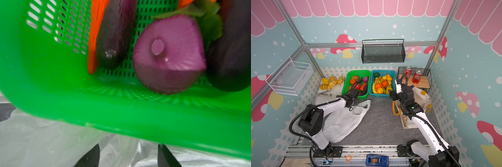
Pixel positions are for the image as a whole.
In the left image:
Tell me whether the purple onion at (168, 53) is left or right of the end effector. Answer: right
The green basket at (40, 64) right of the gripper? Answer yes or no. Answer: No
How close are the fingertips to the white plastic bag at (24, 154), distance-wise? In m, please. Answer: 0.181
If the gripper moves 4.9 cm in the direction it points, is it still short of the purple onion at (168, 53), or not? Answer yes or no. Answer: No
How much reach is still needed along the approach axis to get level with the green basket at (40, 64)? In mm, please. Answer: 34
